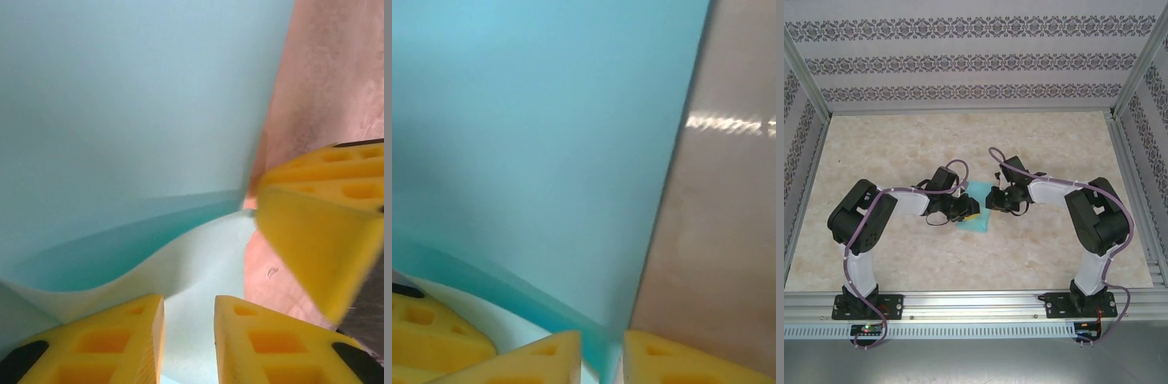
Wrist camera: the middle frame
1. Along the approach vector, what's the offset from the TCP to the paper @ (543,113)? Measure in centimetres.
2.7
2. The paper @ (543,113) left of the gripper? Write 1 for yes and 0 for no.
1
